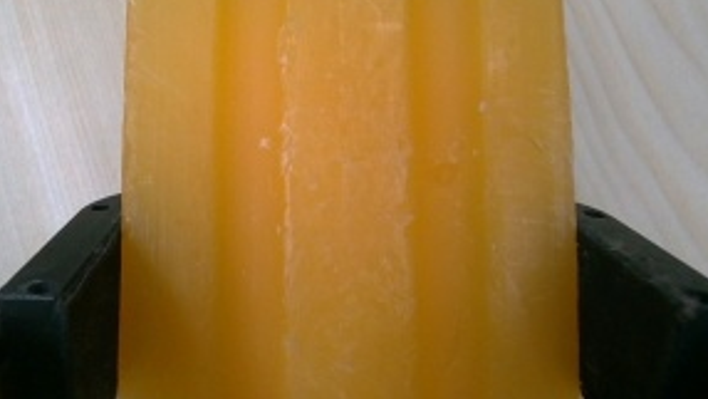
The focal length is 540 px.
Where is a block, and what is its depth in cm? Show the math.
Pixel: (350, 209)
Edges: (125, 209), (573, 209)
Apparent size = 573 - 125 = 448 px
Physical size: about 6.7 cm
Depth = focal length * physical size / apparent size = 540 * 6.7 / 448 = 8.1 cm
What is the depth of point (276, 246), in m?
0.08
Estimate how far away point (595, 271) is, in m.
0.08
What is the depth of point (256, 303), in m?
0.08
